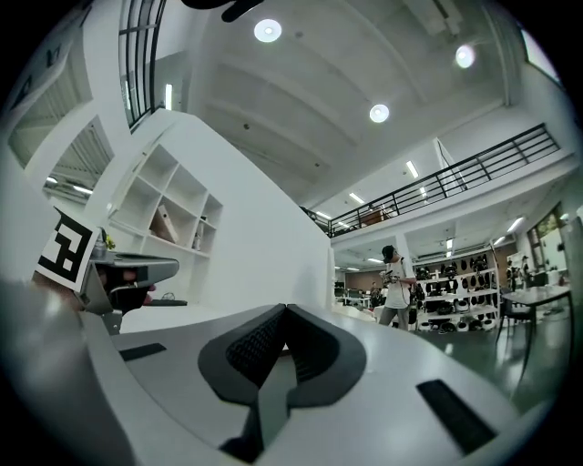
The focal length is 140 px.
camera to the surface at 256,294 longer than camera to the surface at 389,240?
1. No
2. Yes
1.
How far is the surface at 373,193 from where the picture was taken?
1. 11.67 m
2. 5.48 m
2.
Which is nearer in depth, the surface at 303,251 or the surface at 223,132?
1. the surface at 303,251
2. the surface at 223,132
1.
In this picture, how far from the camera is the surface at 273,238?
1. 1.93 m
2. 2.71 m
1.
